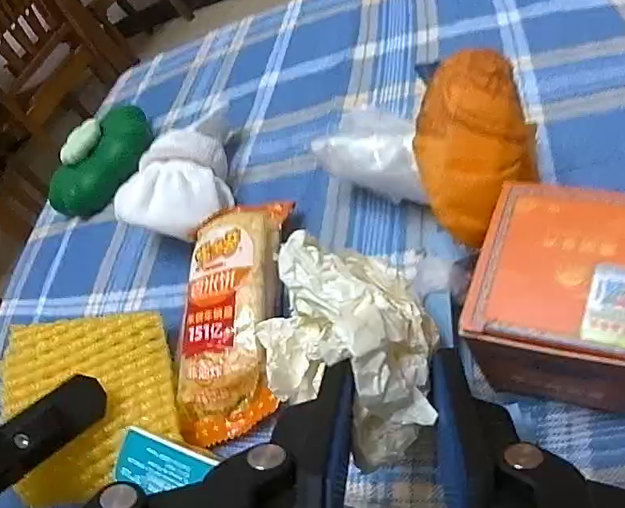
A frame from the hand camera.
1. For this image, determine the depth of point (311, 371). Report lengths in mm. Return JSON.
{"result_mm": 112}
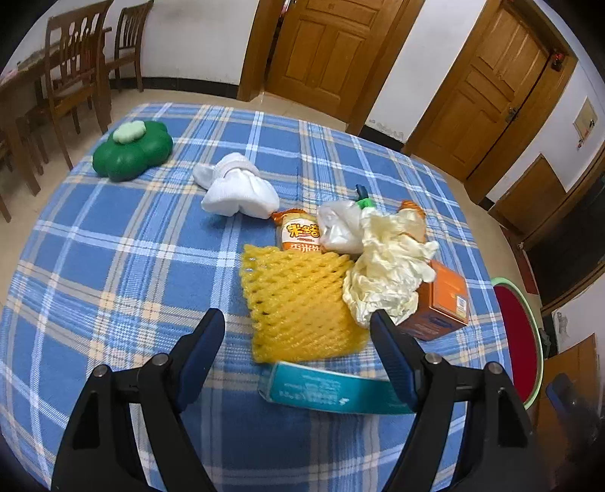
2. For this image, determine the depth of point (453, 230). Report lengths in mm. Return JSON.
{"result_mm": 279}
